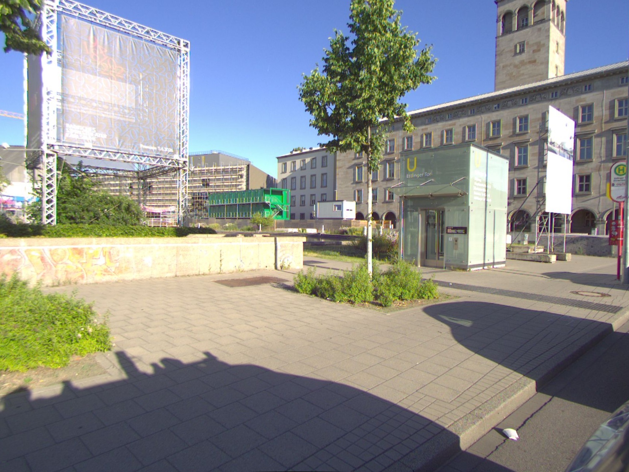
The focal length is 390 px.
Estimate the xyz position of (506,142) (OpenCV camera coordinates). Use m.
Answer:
(26.76, -12.56, 55.47)

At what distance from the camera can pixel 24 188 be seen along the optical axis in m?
16.4

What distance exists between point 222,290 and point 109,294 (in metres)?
2.05

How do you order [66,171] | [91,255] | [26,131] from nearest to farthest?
[91,255] < [66,171] < [26,131]

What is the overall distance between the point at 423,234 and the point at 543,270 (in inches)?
166

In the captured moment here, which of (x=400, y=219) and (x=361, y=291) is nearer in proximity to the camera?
(x=361, y=291)

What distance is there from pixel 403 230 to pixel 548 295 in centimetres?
688

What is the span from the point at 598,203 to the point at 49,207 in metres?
55.6

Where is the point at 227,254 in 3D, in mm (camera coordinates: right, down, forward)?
(-2316, 466, 10306)

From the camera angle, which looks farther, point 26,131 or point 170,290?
point 26,131

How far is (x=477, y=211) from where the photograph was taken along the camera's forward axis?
538 inches

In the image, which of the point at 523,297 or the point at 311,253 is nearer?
the point at 523,297

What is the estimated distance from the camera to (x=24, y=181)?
16390 mm

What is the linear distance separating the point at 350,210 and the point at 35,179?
171 ft

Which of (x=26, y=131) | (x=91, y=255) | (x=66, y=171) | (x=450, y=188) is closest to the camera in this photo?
(x=91, y=255)

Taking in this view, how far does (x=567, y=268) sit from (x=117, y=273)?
15550mm

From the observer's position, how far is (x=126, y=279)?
8.47 m

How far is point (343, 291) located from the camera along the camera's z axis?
23.9 ft

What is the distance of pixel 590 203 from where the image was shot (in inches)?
1916

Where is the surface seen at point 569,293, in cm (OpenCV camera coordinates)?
(566, 123, 890)

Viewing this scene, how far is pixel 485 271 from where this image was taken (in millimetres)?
13161

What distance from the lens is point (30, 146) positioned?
15299 mm

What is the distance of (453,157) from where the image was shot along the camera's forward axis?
13877mm
